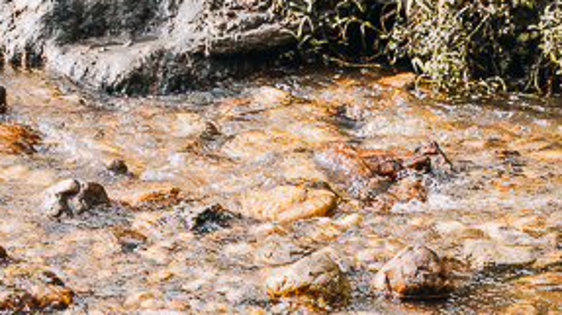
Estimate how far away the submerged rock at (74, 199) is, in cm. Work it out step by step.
Edges: (40, 201), (107, 195)
Real span ≈ 37.3 cm
Span in pixels = √((107 - 40)² + (201 - 195)²) = 67 px
Focal length ≈ 1180 px
Distance from the camera = focal length × real span / span in pixels = 1180 × 37.3 / 67 = 656.9 cm
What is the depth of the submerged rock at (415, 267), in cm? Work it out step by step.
Edges: (372, 281), (449, 281)
Real span ≈ 37.0 cm
Span in pixels = 449 - 372 = 77 px
Distance from the camera = focal length × real span / span in pixels = 1180 × 37.0 / 77 = 567.0 cm
